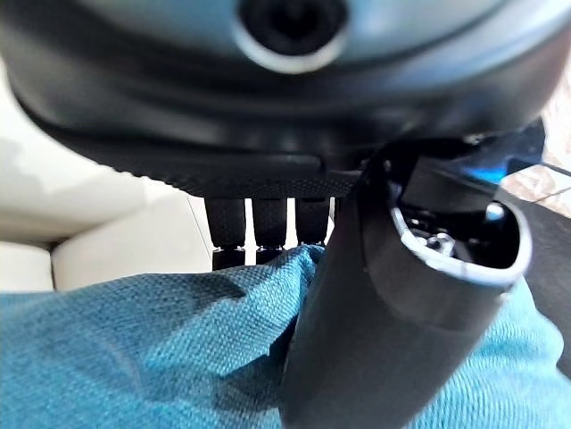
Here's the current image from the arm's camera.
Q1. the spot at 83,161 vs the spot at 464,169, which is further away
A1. spot at 83,161

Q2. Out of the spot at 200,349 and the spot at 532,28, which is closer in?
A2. spot at 532,28

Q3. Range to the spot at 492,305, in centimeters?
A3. 6.0

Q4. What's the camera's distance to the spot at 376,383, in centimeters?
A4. 7.8

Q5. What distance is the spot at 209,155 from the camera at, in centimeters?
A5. 6.2

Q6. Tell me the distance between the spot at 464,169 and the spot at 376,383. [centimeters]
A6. 6.2

